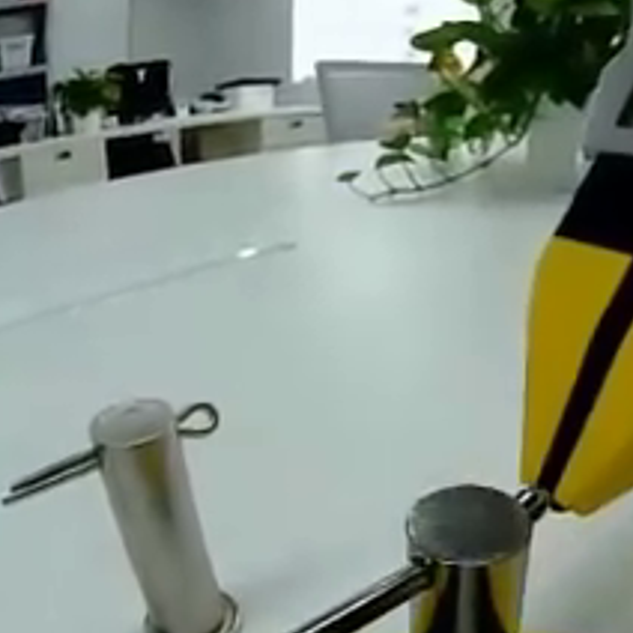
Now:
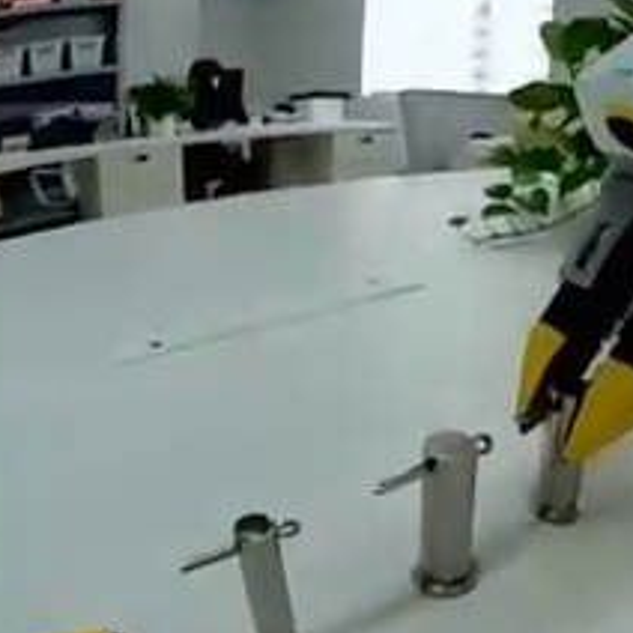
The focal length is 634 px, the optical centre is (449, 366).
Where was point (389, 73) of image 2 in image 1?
[315, 54]
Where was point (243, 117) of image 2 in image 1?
[170, 109]
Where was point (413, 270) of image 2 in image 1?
[287, 230]
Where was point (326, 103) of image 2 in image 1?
[255, 90]
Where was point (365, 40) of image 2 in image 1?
[295, 26]
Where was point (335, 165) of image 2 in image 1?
[264, 152]
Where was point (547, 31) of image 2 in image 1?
out of view
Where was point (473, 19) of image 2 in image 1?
out of view
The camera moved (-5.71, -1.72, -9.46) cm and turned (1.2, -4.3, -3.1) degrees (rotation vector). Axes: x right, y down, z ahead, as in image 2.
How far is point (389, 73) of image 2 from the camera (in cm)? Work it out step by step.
In image 1: (315, 54)
Lens distortion: too large to triangulate
Depth ≈ 410.5 cm
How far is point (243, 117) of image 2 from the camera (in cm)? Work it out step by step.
In image 1: (170, 109)
Lens distortion: too large to triangulate
Depth ≈ 344.0 cm
